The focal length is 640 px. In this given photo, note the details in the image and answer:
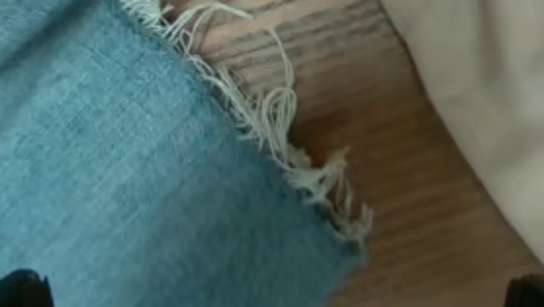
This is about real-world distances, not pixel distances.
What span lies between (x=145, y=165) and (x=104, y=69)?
30 mm

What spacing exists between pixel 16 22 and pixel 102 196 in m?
0.056

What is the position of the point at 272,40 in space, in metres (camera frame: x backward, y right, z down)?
(-0.176, 0.000, -0.032)

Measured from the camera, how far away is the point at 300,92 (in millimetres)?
177

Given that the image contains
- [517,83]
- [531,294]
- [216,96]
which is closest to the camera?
[531,294]

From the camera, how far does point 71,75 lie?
0.182m

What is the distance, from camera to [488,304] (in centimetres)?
17.8

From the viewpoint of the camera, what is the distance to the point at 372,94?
174 millimetres

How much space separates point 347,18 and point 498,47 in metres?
0.040

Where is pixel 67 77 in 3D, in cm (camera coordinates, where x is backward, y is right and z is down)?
(-18.2, -5.9, -2.2)

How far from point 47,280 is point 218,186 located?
0.058 m

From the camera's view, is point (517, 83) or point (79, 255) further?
point (79, 255)

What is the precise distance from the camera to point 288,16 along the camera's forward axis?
17.4cm

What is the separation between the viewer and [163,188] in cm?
18.4

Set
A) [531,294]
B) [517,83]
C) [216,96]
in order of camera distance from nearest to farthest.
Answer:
[531,294] → [517,83] → [216,96]

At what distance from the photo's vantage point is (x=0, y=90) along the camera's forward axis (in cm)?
18.5

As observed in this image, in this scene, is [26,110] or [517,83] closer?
[517,83]

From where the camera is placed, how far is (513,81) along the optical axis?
15.9 centimetres

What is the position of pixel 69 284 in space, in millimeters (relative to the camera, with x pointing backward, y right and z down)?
(-191, -59, 38)

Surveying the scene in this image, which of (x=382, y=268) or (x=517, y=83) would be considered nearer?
(x=517, y=83)

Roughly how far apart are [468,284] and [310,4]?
88 mm

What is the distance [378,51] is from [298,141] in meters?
0.033

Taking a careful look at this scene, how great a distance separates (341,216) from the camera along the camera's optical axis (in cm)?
17.9
